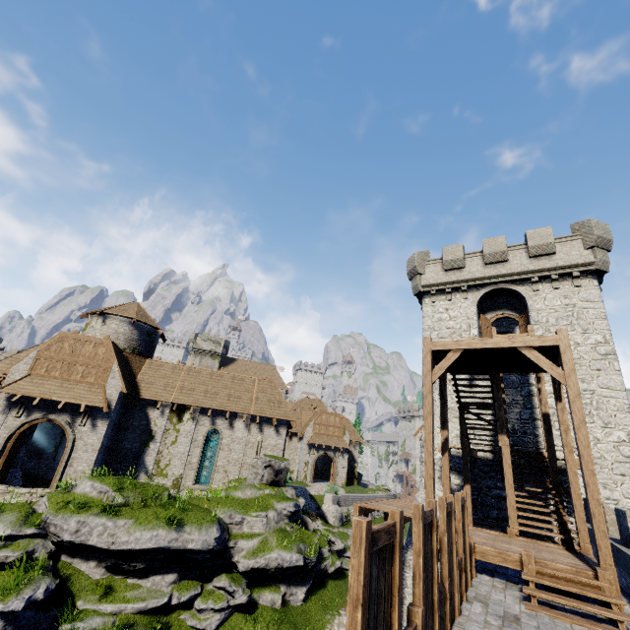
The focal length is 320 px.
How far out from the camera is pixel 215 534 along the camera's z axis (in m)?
14.8

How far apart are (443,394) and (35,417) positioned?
22793mm

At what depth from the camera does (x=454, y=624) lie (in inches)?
219

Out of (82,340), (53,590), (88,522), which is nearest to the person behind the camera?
(53,590)

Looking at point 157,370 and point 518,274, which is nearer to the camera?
point 518,274

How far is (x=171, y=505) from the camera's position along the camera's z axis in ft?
51.4

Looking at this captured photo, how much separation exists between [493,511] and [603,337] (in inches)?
431

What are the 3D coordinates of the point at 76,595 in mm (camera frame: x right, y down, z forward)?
(-9455, 11092, 12477)

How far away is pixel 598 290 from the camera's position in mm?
17984

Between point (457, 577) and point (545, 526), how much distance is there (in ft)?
21.8

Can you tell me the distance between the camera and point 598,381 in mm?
16344

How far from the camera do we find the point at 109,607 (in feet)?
41.2

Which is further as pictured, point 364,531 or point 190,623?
point 190,623

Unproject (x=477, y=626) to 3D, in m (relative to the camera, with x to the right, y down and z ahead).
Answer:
(2.89, 5.52, 5.59)

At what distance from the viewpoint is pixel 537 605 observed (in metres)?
6.75

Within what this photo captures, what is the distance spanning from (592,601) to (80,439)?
942 inches

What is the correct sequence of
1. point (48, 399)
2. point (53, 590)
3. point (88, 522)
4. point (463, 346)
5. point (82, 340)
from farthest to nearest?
1. point (82, 340)
2. point (48, 399)
3. point (88, 522)
4. point (53, 590)
5. point (463, 346)

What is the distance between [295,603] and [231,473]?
29.1ft

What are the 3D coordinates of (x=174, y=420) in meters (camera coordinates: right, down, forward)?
(-10.44, 7.87, 23.44)

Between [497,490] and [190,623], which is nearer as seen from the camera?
[190,623]

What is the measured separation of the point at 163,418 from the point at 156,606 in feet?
38.7

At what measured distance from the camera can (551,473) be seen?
12219 millimetres

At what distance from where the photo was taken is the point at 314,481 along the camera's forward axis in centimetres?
4247
